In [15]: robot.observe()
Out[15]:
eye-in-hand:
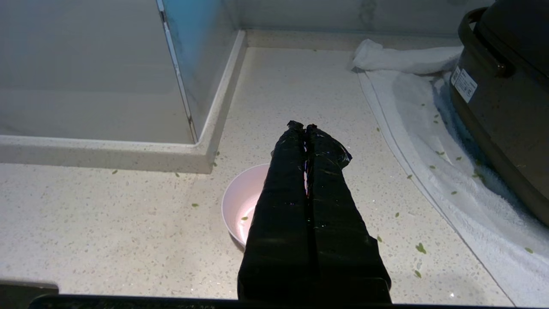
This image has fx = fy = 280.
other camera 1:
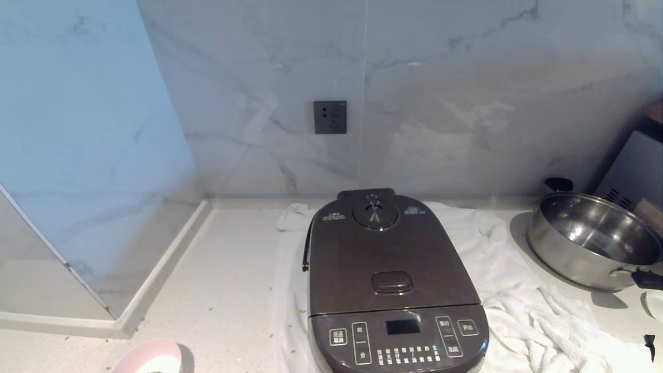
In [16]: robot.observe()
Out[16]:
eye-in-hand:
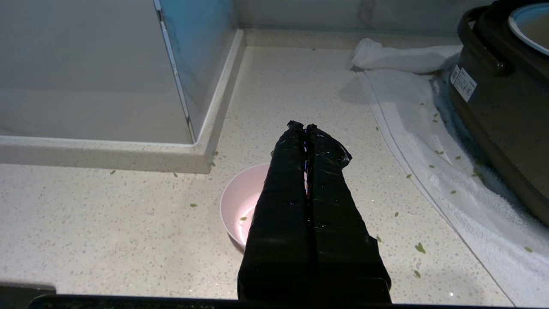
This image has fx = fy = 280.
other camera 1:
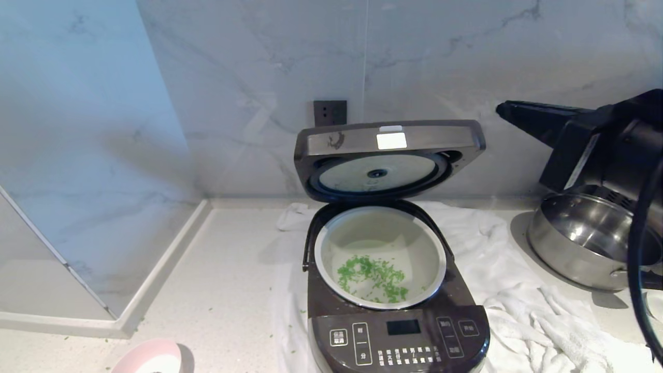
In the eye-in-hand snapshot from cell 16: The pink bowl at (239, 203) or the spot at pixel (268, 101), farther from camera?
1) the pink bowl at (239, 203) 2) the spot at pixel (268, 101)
2
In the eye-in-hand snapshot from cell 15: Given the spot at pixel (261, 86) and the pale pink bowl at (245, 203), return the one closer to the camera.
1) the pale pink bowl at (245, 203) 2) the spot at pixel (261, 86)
1
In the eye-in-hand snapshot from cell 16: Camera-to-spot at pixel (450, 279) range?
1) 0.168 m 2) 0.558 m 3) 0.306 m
3
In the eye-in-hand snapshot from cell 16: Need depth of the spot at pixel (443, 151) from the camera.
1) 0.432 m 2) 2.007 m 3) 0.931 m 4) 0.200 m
1
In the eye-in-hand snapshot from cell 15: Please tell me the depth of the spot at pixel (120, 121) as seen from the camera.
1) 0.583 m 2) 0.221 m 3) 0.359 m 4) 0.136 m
3
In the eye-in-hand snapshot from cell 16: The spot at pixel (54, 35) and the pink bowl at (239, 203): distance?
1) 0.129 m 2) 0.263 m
2
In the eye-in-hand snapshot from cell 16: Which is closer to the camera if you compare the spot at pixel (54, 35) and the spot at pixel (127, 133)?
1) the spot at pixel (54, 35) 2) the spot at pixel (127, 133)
1
